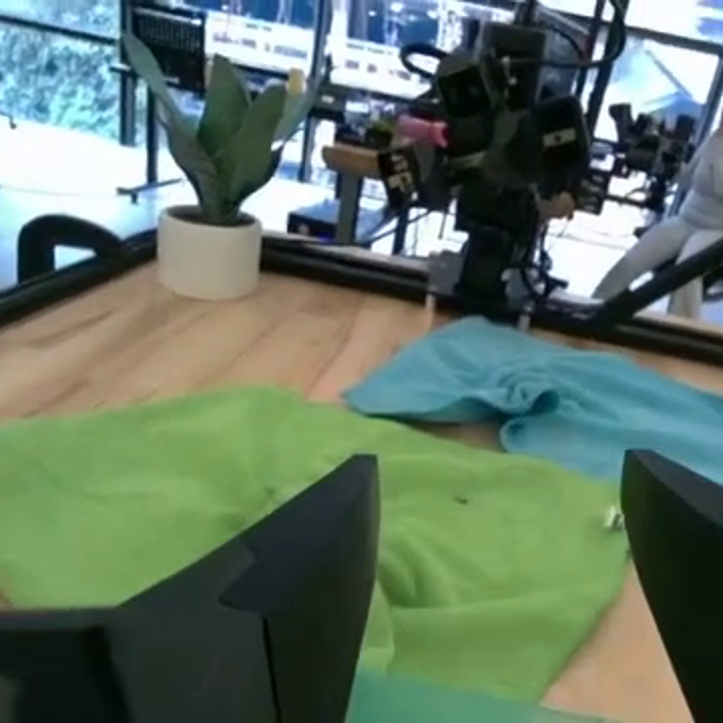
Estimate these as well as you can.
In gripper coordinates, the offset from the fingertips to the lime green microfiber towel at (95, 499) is 191 mm left, 125 mm down and 198 mm forward.
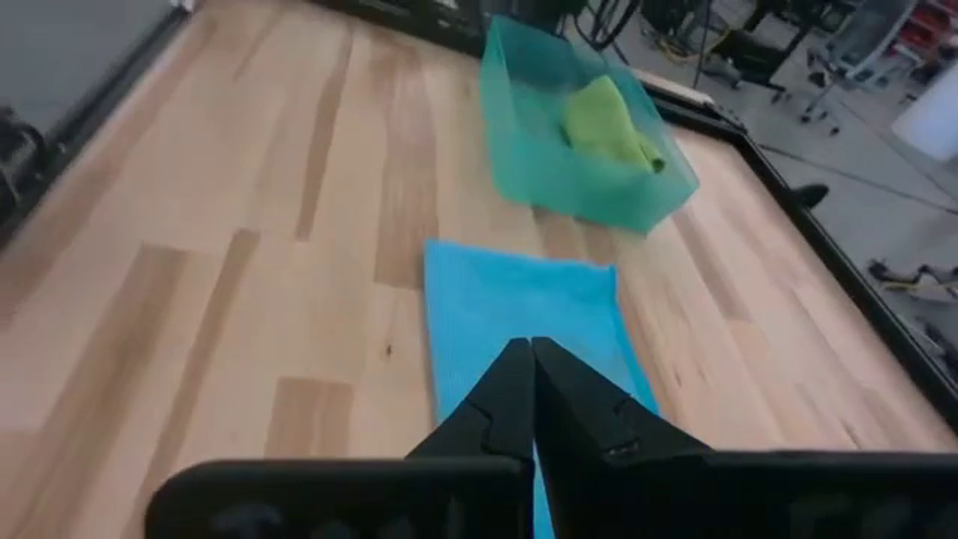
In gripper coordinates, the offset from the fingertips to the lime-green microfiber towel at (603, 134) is 115 mm right, 13 mm up and 424 mm forward.
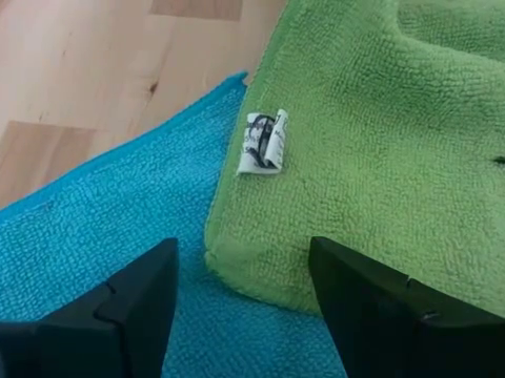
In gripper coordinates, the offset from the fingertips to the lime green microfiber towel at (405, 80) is 66 mm right, 50 mm up and 44 mm forward.
